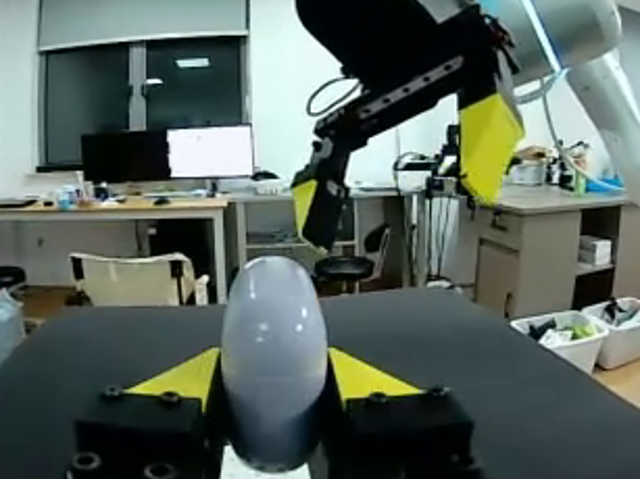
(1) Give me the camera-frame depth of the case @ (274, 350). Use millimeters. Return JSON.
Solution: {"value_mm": 90}
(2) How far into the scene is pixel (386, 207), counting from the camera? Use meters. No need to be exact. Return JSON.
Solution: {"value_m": 2.78}
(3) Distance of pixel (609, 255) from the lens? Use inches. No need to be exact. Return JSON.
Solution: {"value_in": 74}
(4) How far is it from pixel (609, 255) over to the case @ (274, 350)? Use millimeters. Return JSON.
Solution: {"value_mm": 2323}
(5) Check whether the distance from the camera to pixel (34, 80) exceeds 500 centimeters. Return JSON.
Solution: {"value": false}
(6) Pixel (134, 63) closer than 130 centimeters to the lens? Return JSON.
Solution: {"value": false}
